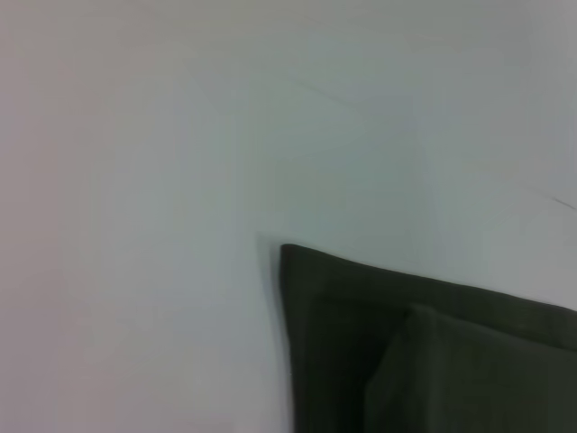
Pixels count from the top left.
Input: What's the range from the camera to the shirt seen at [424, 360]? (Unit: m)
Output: 0.247 metres
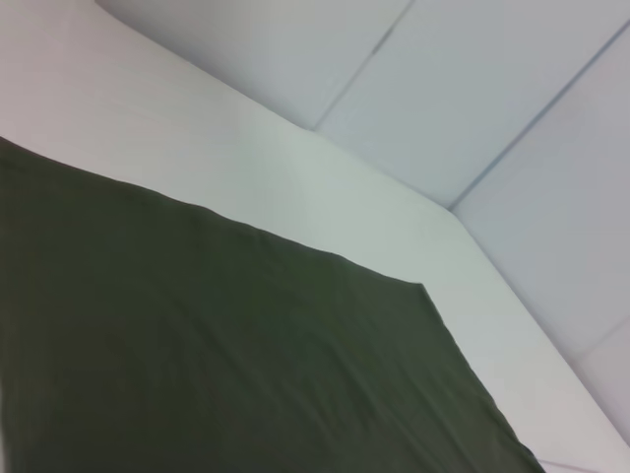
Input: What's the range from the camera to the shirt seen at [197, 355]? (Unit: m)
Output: 0.381 metres
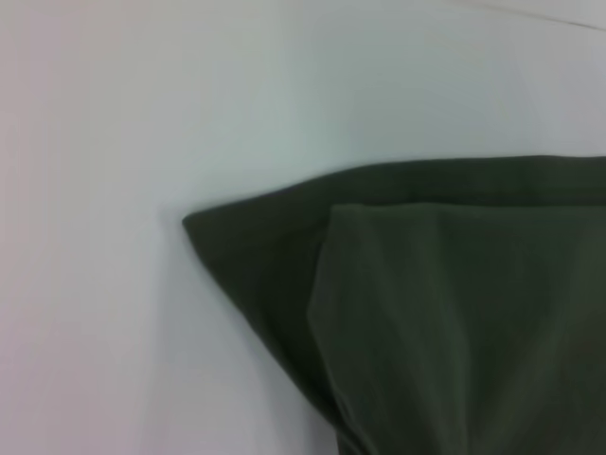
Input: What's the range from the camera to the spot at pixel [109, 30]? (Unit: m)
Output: 0.250 metres
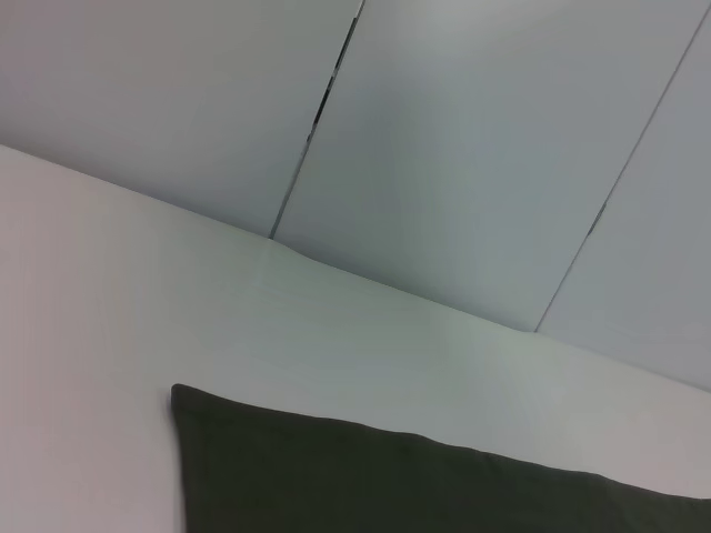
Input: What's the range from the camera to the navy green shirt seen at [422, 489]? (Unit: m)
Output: 0.444 metres
